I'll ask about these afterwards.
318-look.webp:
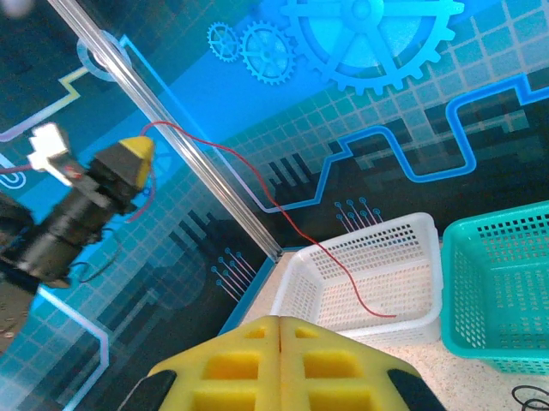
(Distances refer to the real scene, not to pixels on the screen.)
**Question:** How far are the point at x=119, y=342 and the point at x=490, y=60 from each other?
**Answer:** About 36.3 inches.

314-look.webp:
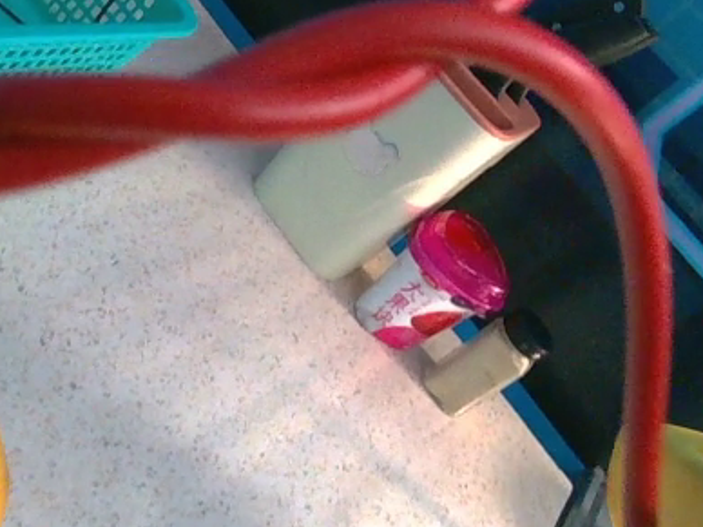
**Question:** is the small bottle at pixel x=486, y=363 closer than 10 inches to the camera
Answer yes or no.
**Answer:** No.

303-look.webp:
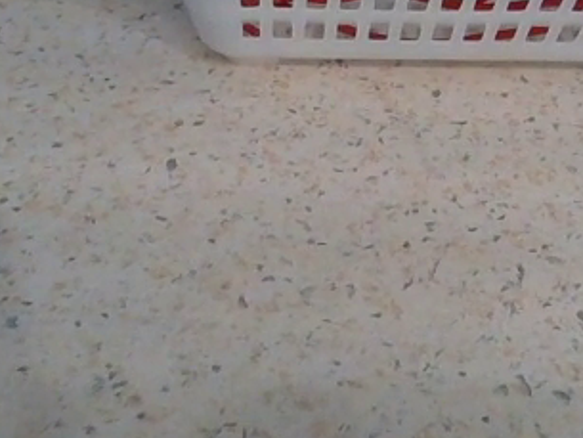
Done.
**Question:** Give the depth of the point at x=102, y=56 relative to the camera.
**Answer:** It's roughly 10.6 inches from the lens.

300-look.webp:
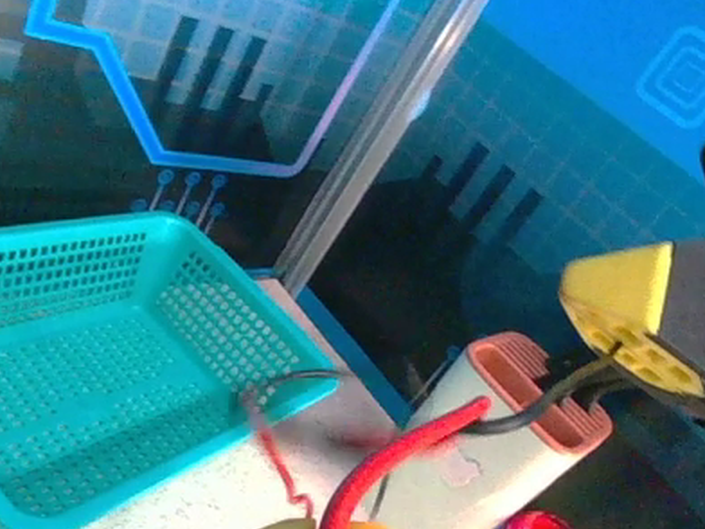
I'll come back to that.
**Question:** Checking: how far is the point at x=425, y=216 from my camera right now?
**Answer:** That's 34.4 inches.

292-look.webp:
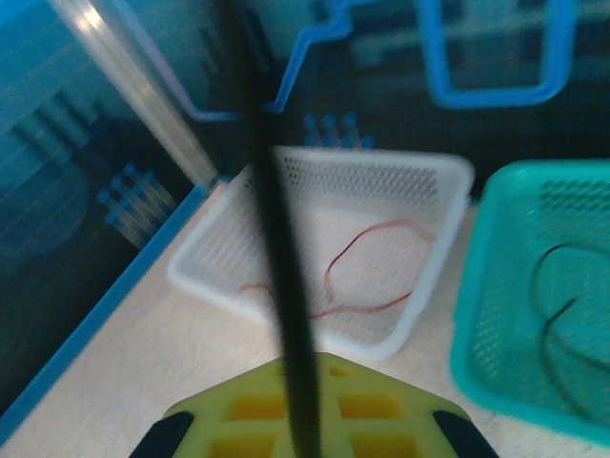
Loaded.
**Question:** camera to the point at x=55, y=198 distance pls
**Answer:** It's 24.7 inches away.

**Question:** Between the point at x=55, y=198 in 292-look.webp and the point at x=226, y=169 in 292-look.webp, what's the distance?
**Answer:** I'd say 13.0 inches.

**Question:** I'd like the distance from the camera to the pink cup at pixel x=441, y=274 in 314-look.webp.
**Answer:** Somewhere near 21.9 inches.

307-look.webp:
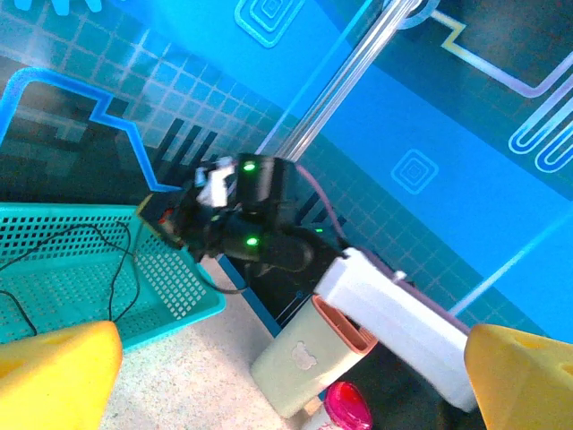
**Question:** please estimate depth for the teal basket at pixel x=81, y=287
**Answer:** Somewhere near 22.3 inches.

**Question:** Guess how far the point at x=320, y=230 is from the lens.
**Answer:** It's about 15.5 inches away.

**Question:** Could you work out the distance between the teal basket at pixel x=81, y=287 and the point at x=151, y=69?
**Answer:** My estimate is 14.3 inches.

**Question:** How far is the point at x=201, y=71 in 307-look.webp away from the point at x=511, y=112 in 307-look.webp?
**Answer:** Roughly 21.8 inches in a straight line.

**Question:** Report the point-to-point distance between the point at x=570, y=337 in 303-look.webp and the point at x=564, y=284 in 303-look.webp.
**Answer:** I'd say 0.7 inches.

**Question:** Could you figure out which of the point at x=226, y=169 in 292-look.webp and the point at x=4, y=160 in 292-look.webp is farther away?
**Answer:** Probably the point at x=226, y=169 in 292-look.webp.

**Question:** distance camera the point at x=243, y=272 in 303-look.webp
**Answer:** I'd estimate 8.0 inches.

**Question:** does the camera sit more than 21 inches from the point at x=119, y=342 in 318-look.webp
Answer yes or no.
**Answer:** Yes.

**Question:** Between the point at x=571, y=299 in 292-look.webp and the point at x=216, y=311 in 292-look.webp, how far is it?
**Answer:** It's about 17.9 inches.

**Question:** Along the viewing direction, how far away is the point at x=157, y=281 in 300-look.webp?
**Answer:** The camera is 28.9 inches from the point at x=157, y=281 in 300-look.webp.

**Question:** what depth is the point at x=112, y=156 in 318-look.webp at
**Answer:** Roughly 15.3 inches.

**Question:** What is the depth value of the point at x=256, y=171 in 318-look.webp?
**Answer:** The depth is 36.4 inches.

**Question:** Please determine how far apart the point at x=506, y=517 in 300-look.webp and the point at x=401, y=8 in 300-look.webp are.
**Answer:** Roughly 21.5 inches in a straight line.

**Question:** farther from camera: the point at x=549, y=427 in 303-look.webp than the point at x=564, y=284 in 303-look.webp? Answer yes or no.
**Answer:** No.

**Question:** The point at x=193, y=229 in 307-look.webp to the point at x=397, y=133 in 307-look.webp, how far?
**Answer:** It comes to 20.0 inches.

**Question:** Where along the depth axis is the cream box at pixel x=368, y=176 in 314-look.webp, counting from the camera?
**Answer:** I'd estimate 22.1 inches.

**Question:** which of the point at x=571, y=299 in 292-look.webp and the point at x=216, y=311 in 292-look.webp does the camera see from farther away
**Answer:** The point at x=216, y=311 in 292-look.webp is the more distant one.

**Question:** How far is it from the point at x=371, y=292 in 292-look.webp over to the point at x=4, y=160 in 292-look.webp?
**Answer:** Looks like 23.0 inches.

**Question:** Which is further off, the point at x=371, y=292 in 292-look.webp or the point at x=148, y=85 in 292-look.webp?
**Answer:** I'd go with the point at x=148, y=85 in 292-look.webp.

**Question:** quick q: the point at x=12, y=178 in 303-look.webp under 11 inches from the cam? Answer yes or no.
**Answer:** Yes.

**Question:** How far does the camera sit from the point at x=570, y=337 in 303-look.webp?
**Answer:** Its depth is about 7.6 inches.

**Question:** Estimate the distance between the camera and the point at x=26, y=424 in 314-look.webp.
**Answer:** It's roughly 14.5 inches from the lens.

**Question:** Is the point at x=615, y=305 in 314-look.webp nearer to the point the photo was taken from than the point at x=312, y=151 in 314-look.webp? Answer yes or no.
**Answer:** No.

